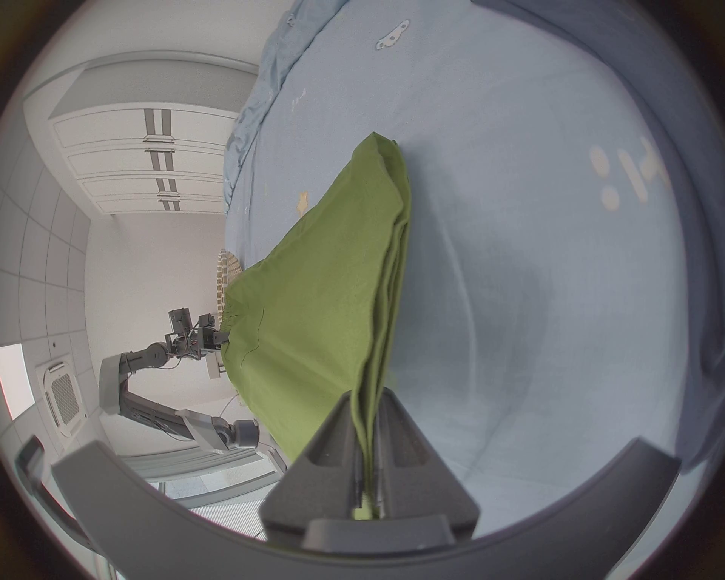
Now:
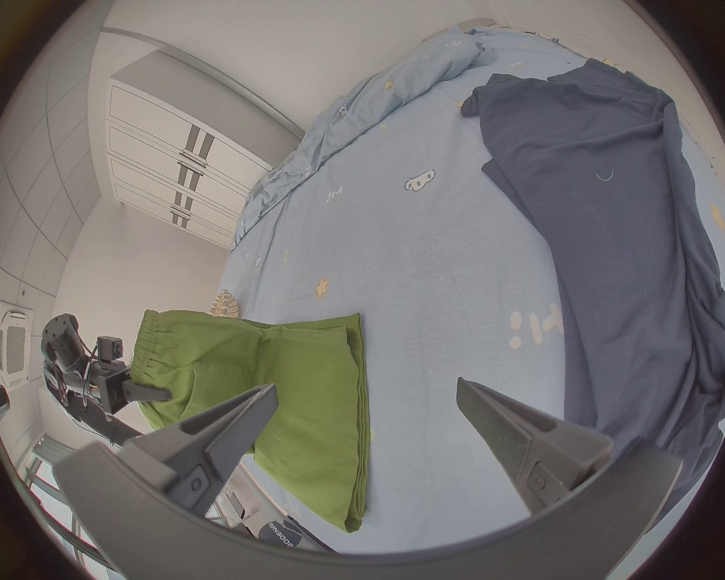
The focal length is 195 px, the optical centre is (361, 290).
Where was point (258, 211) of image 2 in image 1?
[236, 160]
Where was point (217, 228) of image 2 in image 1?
[210, 198]
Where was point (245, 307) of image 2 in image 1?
[244, 258]
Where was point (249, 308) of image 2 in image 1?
[247, 258]
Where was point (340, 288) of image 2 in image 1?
[320, 192]
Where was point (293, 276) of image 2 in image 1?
[274, 206]
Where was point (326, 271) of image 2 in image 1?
[302, 182]
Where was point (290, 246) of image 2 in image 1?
[267, 176]
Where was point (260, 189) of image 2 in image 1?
[232, 138]
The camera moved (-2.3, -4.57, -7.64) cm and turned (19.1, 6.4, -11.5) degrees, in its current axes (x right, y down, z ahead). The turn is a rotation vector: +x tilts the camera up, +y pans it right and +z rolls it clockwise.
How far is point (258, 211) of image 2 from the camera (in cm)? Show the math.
In image 1: (236, 160)
Lens distortion: too large to triangulate
Depth ≈ 85.9 cm
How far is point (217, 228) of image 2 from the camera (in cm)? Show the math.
In image 1: (210, 198)
Lens distortion: too large to triangulate
Depth ≈ 181.8 cm
